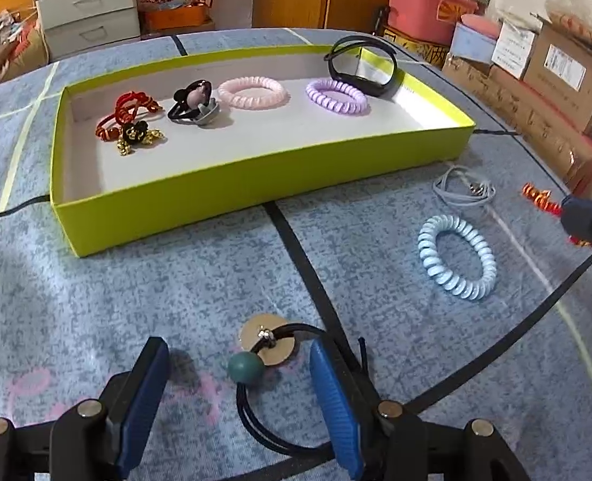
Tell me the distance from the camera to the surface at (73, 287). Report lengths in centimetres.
12.1 cm
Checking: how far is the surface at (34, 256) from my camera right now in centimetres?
12.6 cm
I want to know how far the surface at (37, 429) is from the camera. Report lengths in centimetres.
5.5 cm
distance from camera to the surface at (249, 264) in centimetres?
14.5 cm
